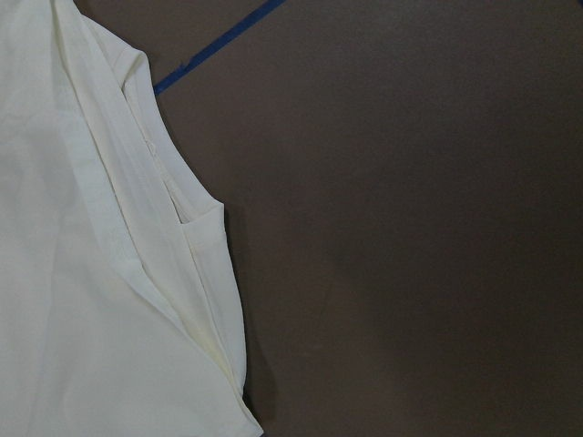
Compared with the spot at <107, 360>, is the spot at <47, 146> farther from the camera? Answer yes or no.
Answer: yes
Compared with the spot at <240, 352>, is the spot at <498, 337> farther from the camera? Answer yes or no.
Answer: no
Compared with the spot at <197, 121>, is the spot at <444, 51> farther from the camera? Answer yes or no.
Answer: no
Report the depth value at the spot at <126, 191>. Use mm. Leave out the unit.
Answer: 365
